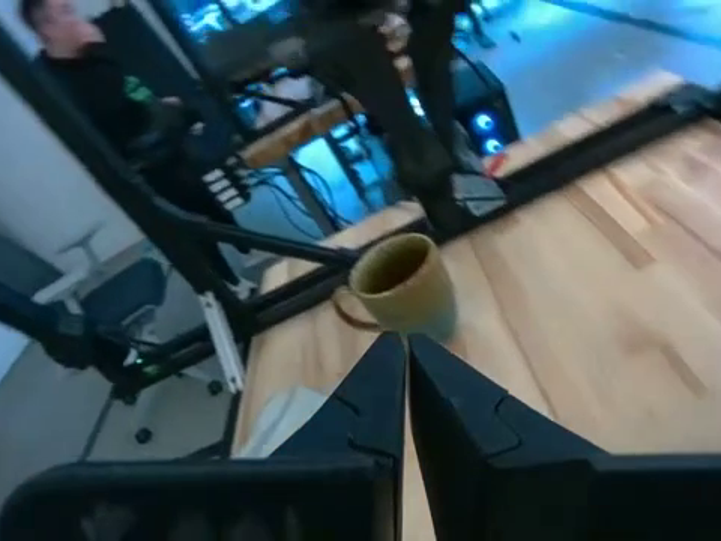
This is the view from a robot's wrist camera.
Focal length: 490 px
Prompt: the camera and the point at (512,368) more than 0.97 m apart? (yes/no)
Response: no

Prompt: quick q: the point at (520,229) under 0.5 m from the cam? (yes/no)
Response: no

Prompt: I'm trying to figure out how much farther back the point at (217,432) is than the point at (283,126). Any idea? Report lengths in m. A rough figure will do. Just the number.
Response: 0.33

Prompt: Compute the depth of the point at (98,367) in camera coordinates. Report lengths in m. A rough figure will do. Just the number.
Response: 0.81

